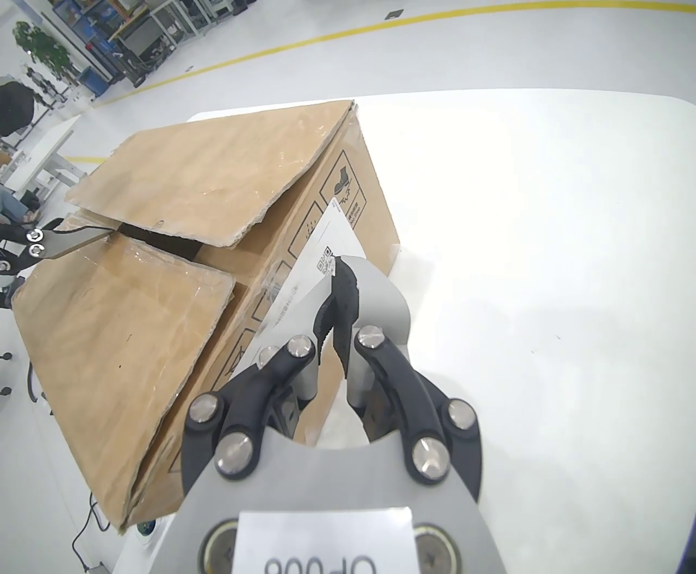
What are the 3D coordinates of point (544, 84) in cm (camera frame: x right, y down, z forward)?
(92.5, -85.9, 107.5)

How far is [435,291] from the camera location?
247 millimetres

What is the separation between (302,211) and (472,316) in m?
0.173

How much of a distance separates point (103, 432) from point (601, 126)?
0.485 meters

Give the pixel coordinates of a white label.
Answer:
(305, 273)

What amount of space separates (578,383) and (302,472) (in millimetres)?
221

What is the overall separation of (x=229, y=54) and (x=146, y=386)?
151.39 inches

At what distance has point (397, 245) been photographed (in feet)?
0.889

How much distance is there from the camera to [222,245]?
125mm

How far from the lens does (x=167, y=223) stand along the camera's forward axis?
0.153m

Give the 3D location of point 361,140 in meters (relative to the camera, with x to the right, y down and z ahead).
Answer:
(0.015, -0.091, 0.173)

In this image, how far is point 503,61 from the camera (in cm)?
122.6

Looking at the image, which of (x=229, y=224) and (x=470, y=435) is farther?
(x=229, y=224)

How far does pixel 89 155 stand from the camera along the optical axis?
10.156ft

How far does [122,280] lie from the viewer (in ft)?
0.562

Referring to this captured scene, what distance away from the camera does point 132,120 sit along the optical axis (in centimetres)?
303.3

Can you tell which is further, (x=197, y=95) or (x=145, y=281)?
(x=197, y=95)

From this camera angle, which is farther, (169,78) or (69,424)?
(169,78)
